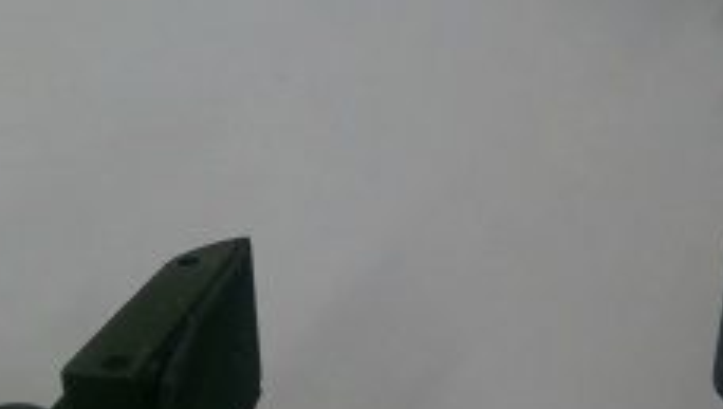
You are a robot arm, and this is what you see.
(1) Which would the camera see as farther away: the surface at <321, 23> or the surface at <55, 324>?
Solution: the surface at <321, 23>
(2) Which object lies further away from the lens, the surface at <429, 163> or the surface at <226, 375>?
Solution: the surface at <429, 163>
(3) the depth at the surface at <49, 337>? Report lengths in cm.
Solution: 17.9 cm
